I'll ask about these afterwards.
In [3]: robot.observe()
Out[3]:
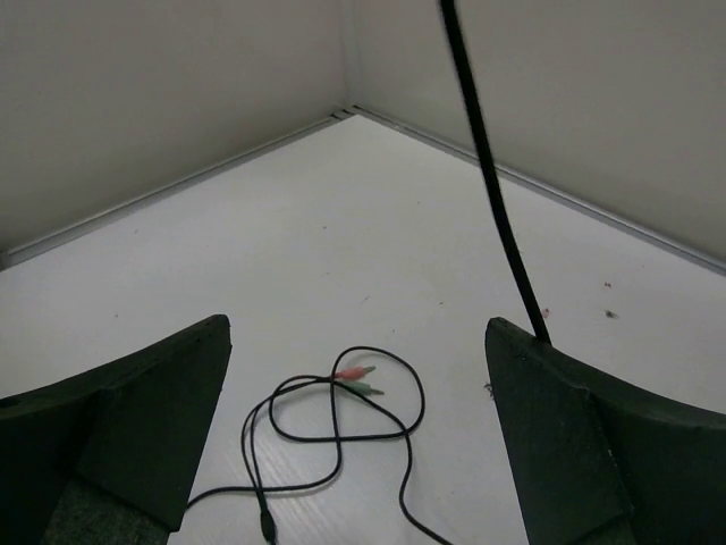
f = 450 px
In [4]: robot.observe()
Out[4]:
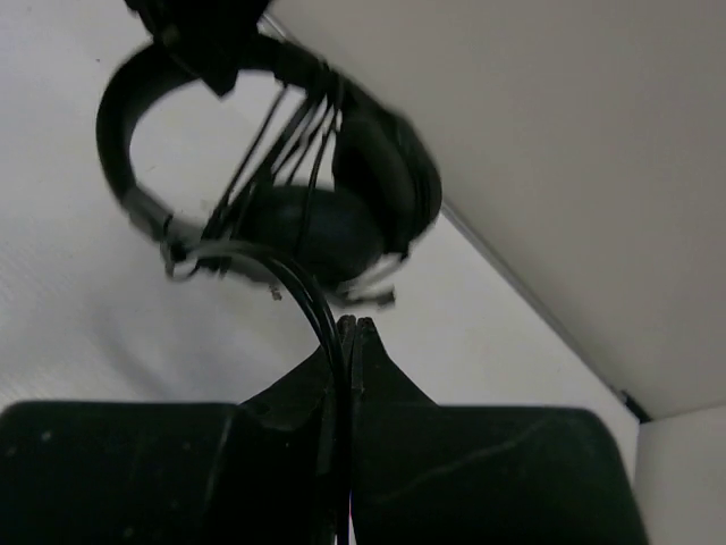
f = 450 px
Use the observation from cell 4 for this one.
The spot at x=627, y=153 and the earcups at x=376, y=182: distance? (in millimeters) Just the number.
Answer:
442
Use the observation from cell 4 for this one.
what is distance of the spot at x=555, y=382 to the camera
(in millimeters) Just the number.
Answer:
643
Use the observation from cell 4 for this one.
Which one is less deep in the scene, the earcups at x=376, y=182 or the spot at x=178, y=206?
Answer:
earcups at x=376, y=182
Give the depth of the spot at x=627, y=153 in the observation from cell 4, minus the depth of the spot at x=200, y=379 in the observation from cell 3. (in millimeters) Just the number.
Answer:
424
